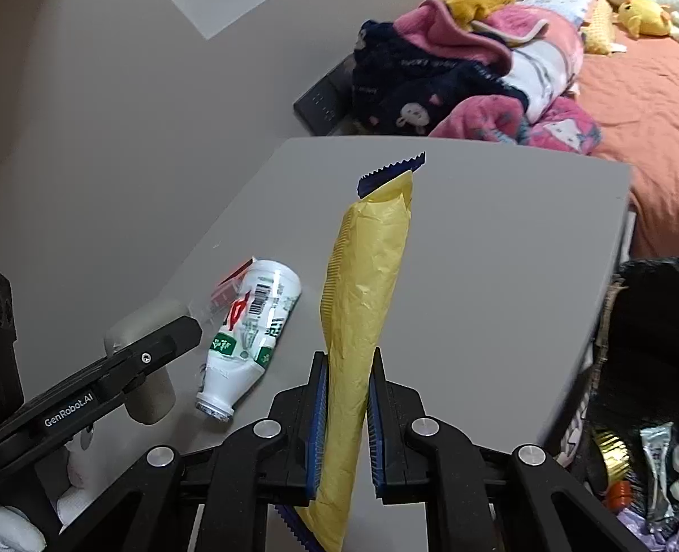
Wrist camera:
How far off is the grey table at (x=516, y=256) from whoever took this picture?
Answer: It's about 22 cm away.
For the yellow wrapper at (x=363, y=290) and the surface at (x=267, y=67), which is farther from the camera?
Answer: The surface at (x=267, y=67) is further.
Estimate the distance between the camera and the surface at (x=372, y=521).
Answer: Maybe 17 cm.
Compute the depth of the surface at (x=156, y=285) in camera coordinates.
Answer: Around 48 cm.
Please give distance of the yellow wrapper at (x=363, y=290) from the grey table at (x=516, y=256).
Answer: ~16 cm
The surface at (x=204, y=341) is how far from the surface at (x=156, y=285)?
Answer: I get 19 cm.
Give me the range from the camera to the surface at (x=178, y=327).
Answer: Depth: 18 cm.
